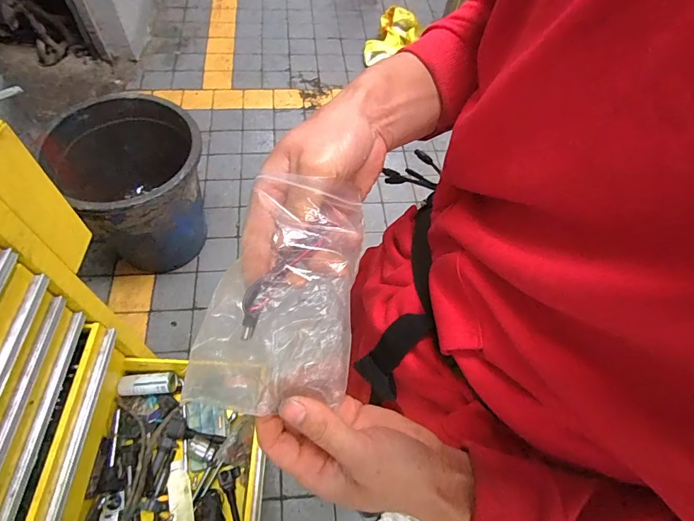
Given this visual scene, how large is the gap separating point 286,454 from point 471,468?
0.139 metres

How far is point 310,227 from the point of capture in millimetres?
281

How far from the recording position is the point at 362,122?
29.1cm

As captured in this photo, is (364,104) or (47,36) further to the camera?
(47,36)

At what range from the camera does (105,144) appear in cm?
135.8

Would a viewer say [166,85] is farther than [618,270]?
Yes

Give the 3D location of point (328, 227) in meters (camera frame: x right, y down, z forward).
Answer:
(-0.014, -0.024, 0.286)

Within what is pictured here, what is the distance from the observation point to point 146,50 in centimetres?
215.3

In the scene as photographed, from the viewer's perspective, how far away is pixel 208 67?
2202 mm

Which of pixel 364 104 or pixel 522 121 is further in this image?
pixel 364 104

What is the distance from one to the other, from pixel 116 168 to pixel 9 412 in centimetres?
110.4

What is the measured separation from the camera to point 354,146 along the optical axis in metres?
0.285

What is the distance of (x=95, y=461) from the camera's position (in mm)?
956

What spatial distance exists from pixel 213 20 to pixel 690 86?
2851 millimetres

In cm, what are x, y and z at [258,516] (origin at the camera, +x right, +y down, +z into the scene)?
(-20.5, 58.4, 89.9)

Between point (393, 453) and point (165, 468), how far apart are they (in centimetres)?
96.9

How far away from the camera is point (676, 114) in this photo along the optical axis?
0.180 metres

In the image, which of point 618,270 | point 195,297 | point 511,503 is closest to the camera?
point 618,270

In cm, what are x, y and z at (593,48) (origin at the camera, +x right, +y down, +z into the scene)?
(12.5, -10.8, 21.0)

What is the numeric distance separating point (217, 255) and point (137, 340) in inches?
17.03

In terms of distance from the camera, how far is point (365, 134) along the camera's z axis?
0.957 ft

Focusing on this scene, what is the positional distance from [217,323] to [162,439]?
932mm

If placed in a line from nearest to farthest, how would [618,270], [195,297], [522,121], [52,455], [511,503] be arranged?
[618,270] < [522,121] < [511,503] < [52,455] < [195,297]
